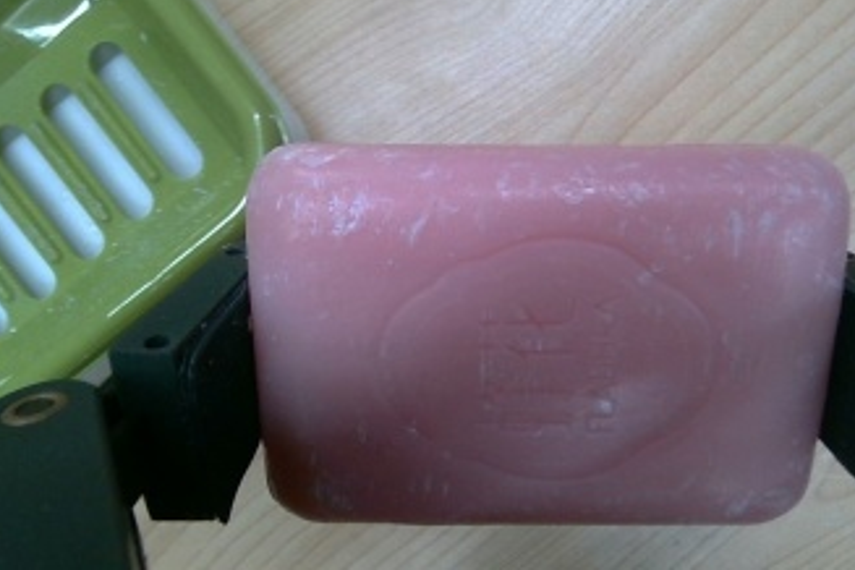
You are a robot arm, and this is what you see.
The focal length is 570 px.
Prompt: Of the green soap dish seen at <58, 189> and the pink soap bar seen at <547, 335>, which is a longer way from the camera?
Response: the green soap dish

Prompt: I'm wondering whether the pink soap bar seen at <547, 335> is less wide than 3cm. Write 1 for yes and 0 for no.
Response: 0

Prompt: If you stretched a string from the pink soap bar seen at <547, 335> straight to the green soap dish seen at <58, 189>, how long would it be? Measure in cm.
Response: 14.9cm

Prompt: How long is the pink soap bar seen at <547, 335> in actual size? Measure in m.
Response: 0.075m

